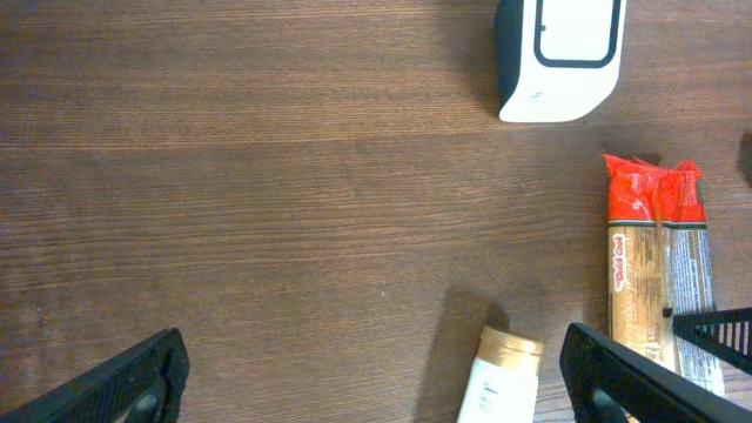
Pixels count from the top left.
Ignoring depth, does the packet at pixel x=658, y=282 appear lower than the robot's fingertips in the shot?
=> no
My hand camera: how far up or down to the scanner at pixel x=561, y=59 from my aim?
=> up by 4.9 cm
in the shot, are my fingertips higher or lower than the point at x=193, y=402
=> higher
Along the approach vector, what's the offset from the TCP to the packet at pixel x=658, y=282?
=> 19.5 cm
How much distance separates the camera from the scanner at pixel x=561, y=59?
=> 30.9 cm
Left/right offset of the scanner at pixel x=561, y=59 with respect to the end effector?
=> right by 14.9 cm
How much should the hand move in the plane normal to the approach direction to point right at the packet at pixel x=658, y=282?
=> right by 24.1 cm, down by 12.4 cm
